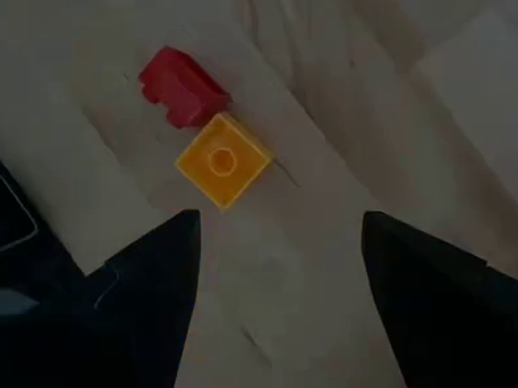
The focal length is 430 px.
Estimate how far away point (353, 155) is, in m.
0.205
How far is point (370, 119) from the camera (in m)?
0.201
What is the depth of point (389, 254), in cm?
9.0
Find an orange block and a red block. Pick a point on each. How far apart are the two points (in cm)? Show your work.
Orange block: at (223, 159), depth ≈ 19.2 cm
Red block: at (180, 86), depth ≈ 18.3 cm
Gap across the image ≈ 3.6 cm
Depth gap = 19.2 − 18.3 = 0.9 cm
Distance = √(gap across the image² + depth gap²) = √(3.6² + 0.9²) = 3.7 cm
